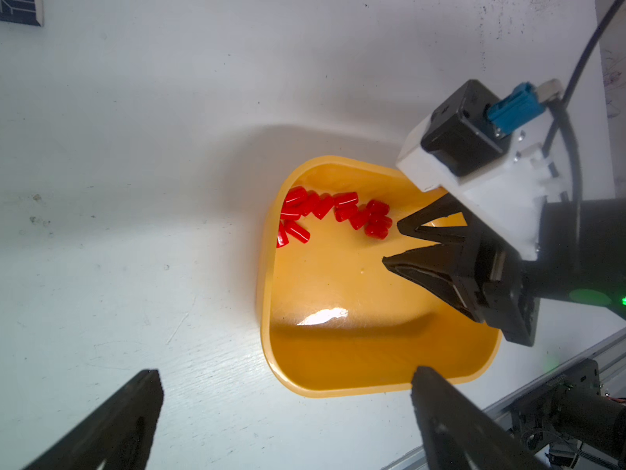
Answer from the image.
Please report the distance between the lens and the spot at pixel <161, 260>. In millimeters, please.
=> 201 mm
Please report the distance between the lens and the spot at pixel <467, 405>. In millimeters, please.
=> 77 mm
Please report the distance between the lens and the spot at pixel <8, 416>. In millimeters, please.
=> 160 mm
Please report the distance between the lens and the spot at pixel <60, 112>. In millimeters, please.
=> 173 mm
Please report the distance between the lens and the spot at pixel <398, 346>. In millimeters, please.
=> 282 mm
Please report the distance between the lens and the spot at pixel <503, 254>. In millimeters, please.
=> 171 mm
